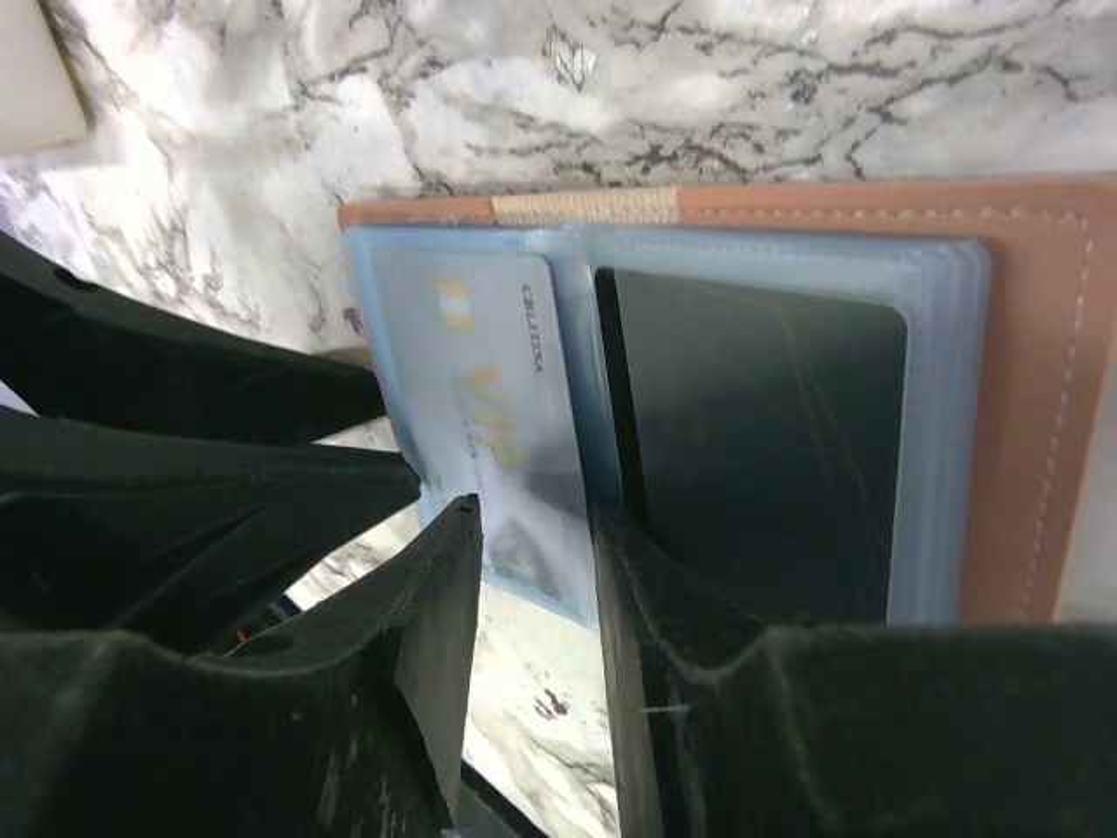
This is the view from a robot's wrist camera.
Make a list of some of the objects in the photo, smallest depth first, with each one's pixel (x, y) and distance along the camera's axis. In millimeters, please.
- brown leather wallet: [1051, 245]; 78 mm
- black card: [758, 430]; 104 mm

